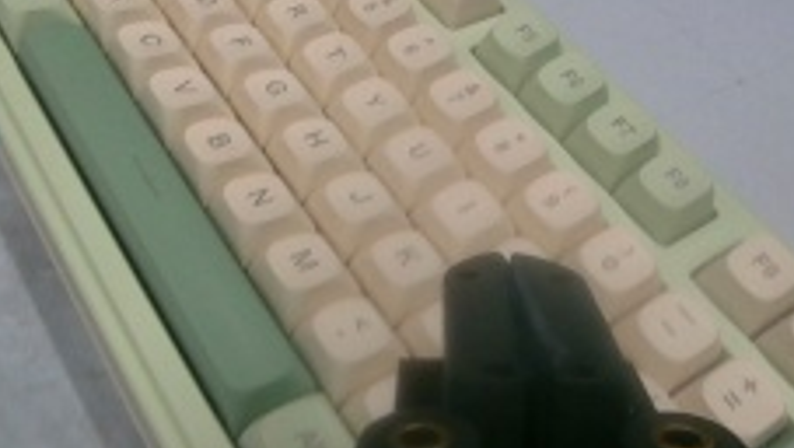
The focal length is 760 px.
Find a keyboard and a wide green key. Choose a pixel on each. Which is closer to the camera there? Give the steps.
Keyboard: pixel (302, 117), depth ~ 18.0 cm
Wide green key: pixel (250, 369), depth ~ 14.0 cm
Comparison: 14.0 < 18.0
Closer: wide green key
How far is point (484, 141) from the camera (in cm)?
17.7
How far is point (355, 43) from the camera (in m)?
0.19
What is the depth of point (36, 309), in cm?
17.0
